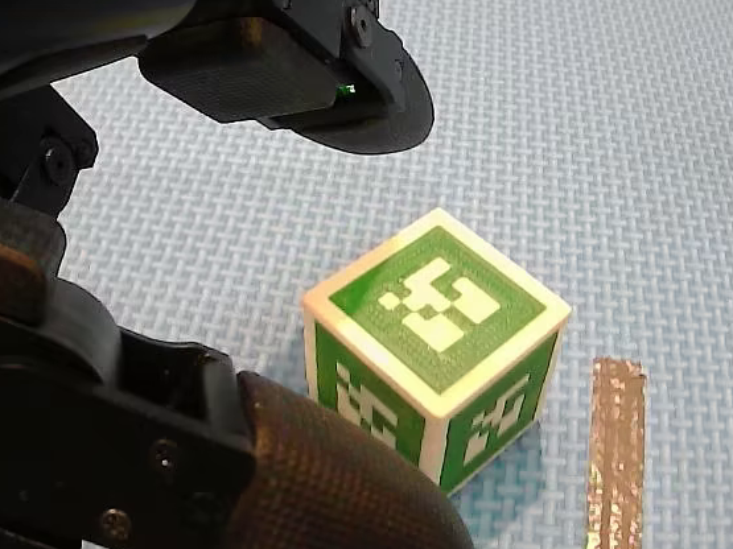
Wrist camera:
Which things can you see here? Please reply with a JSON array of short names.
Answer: ["black gripper", "green and white cube", "brownish strip", "blue textured mat"]
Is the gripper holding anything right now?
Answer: No, it doesn't appear to be
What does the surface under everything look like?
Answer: It is pale blue with a repeating woven, basket-like texture.
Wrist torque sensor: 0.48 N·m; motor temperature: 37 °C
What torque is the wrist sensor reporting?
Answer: The wrist sensor is reporting a torque of 0.48 N·m.
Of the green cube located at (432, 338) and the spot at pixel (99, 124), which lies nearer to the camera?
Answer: the green cube located at (432, 338)
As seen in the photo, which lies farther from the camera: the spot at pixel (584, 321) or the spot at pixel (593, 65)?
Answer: the spot at pixel (593, 65)
